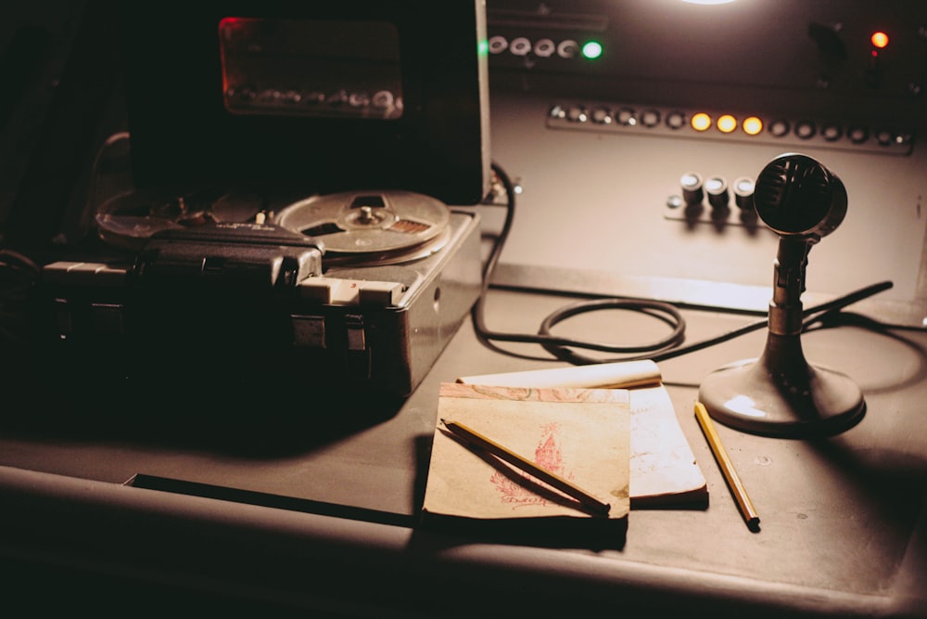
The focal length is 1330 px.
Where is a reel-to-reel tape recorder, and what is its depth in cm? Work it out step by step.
Pixel: (269, 287)
Edges: (39, 298), (476, 279)
Span in pixels = √((476 − 39)² + (298 − 279)²) = 437 px
Real span ≈ 38.6 cm
Depth = focal length × real span / span in pixels = 1330 × 38.6 / 437 = 117.5 cm
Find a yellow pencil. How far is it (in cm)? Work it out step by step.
Pixel: (526, 466)
Edges: (441, 419), (608, 510)
Span in pixels = √((608 − 441)² + (510 − 419)²) = 190 px
Real span ≈ 14.6 cm
Depth = focal length × real span / span in pixels = 1330 × 14.6 / 190 = 102.2 cm
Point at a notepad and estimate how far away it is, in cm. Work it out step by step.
Pixel: (647, 429)
Edges: (556, 367), (706, 490)
Span in pixels = √((706 − 556)² + (490 − 367)²) = 194 px
Real span ≈ 16.0 cm
Depth = focal length × real span / span in pixels = 1330 × 16.0 / 194 = 109.7 cm
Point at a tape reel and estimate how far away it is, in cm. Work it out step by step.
Pixel: (370, 225)
Edges: (275, 222), (448, 229)
Span in pixels = √((448 − 275)² + (229 − 222)²) = 173 px
Real span ≈ 16.7 cm
Depth = focal length × real span / span in pixels = 1330 × 16.7 / 173 = 128.4 cm
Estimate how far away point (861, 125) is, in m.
1.394
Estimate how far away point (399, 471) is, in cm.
107.3
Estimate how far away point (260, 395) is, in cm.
118.4
